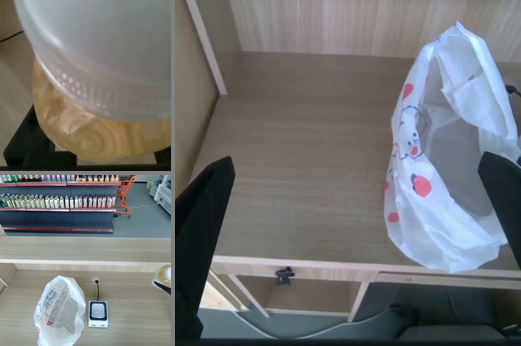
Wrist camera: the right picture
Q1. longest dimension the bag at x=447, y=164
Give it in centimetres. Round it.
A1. about 33 cm

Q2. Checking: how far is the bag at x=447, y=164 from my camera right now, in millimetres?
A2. about 546 mm

